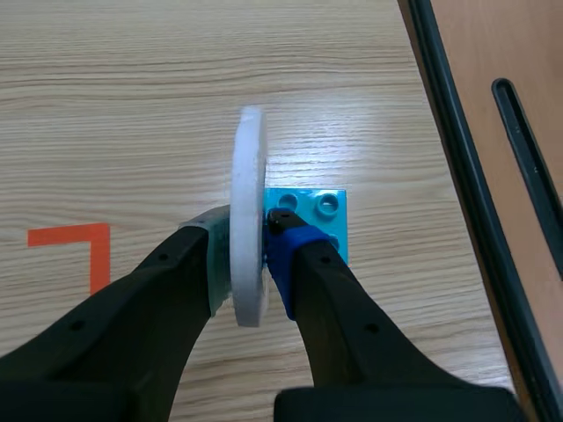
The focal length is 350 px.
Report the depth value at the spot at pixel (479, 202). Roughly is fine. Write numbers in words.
two hundred thirty-four millimetres
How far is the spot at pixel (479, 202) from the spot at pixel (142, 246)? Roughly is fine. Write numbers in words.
two hundred nineteen millimetres
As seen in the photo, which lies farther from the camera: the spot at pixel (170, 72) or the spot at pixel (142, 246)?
the spot at pixel (170, 72)
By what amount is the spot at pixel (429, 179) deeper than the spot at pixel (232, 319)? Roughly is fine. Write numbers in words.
forty-six millimetres
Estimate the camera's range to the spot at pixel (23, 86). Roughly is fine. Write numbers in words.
two hundred fourteen millimetres
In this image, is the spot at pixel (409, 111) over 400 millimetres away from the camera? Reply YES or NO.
NO
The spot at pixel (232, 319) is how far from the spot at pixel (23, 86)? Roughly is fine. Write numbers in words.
one hundred ninety-six millimetres
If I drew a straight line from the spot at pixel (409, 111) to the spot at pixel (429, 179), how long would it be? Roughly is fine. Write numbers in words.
fifty-five millimetres
